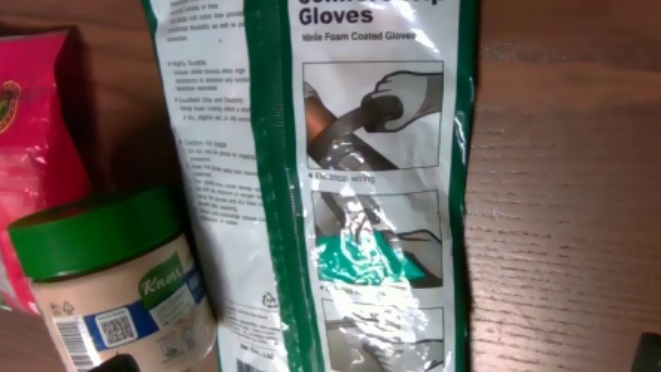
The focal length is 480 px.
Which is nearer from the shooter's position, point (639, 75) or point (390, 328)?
point (639, 75)

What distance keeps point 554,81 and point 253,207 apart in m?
0.128

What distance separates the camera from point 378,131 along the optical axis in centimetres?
17.3

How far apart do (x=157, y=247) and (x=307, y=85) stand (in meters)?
0.099

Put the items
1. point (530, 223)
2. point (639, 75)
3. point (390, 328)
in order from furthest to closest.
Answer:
point (390, 328) → point (530, 223) → point (639, 75)

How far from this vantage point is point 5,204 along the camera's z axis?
0.252 meters

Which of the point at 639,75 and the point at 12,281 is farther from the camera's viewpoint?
the point at 12,281

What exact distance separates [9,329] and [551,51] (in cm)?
39.3

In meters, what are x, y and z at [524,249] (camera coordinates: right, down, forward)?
(0.075, 0.024, 0.179)

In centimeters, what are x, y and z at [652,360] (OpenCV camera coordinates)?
(5.9, 3.2, 8.1)

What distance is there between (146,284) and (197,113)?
0.076 meters

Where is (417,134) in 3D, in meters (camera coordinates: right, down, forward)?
(0.032, -0.018, 0.174)

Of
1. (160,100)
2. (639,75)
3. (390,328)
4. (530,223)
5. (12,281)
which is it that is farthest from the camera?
(12,281)

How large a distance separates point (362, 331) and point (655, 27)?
0.501 ft

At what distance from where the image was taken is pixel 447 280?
7.26 inches

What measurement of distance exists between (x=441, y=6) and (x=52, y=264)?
177mm

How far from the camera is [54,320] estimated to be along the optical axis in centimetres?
20.6

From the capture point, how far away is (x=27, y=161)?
0.783ft

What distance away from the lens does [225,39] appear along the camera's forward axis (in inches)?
7.65

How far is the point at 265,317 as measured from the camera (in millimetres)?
229

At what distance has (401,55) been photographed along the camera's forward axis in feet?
0.544

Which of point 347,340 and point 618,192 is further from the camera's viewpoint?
point 347,340

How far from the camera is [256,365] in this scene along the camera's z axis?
244 mm
